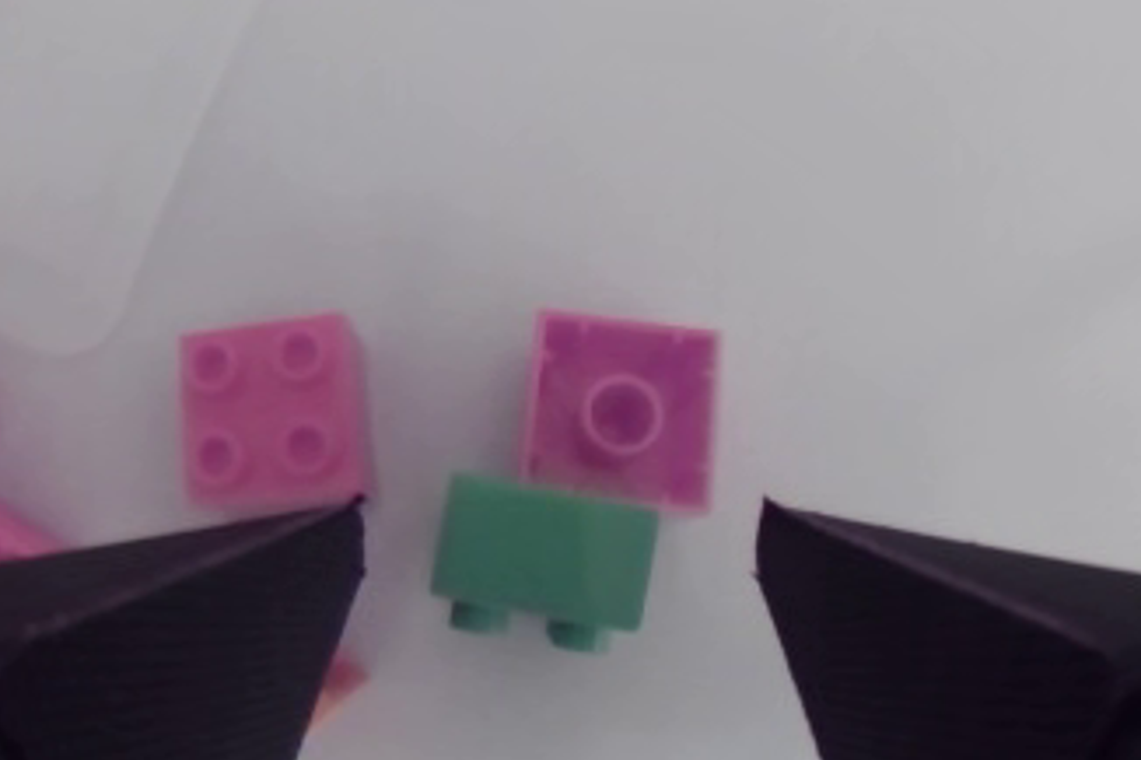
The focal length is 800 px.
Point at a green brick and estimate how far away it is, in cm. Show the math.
Pixel: (544, 548)
Edges: (437, 546), (644, 584)
Size in the image = sqrt((644 - 437)^2 + (584 - 546)^2) = 210 px
Real size ≈ 3.1 cm
Distance = focal length * real size / size in the image = 800 * 3.1 / 210 = 11.8 cm
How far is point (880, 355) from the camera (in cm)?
15.9
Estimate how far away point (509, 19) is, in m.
0.177
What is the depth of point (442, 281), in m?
0.156
